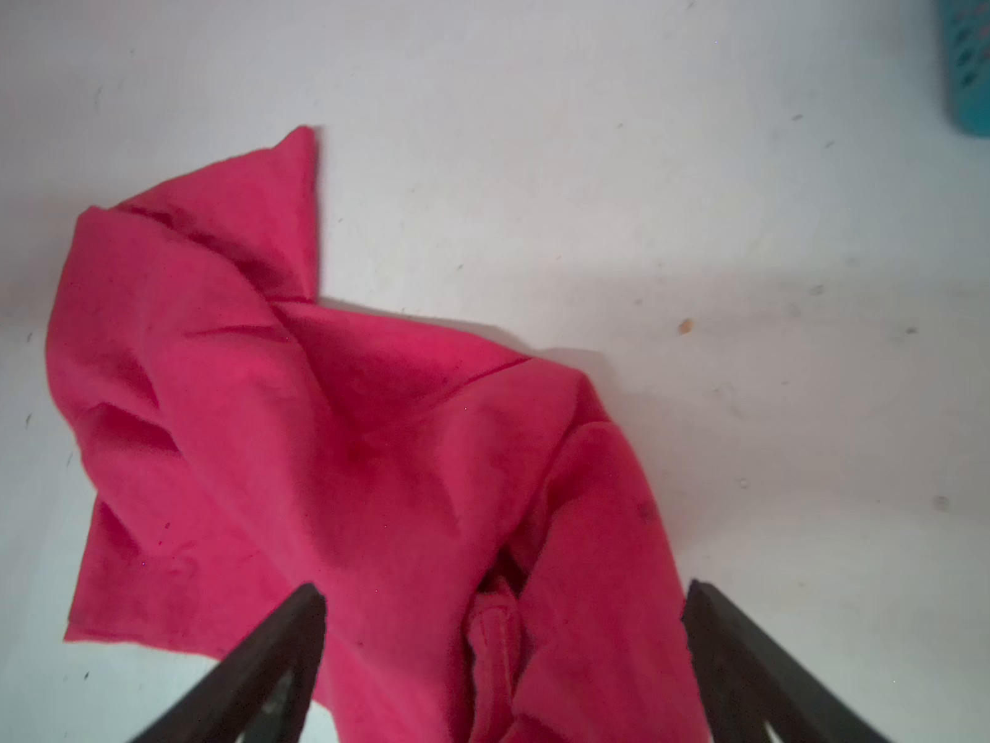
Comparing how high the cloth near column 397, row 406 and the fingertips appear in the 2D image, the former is higher.
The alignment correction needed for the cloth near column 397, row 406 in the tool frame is 5.8 cm left and 3.9 cm down.
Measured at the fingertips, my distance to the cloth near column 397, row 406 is 16.2 cm.
